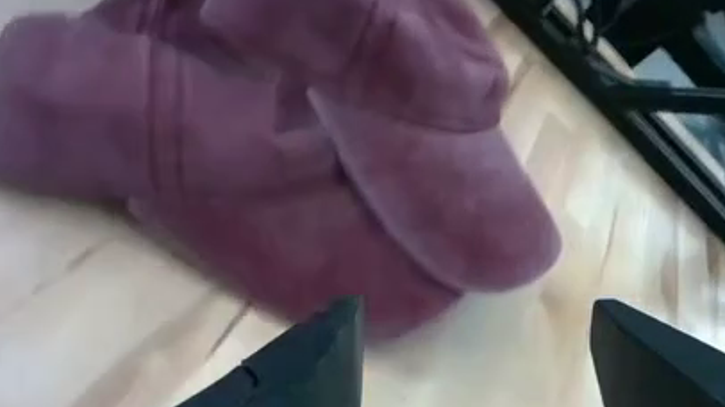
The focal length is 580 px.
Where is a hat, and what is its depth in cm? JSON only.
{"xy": [263, 100], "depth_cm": 21.8}
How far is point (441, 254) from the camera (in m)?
0.245
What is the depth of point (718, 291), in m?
0.534
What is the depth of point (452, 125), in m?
0.247
